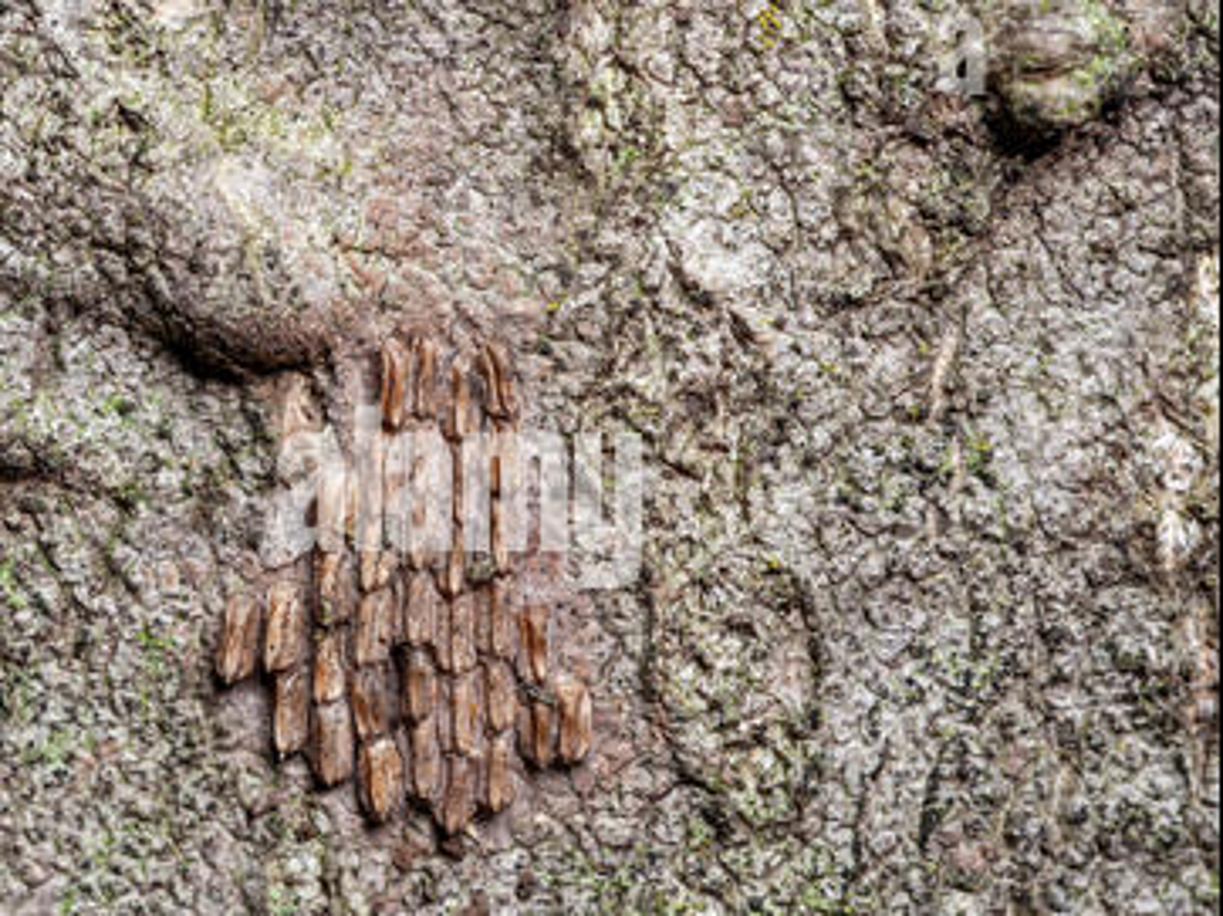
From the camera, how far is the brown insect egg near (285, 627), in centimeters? 15.5 cm
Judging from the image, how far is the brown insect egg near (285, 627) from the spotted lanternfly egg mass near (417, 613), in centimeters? 0.7 cm
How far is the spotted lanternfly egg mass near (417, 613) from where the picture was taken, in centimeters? 15.4 cm
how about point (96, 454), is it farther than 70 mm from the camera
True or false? True
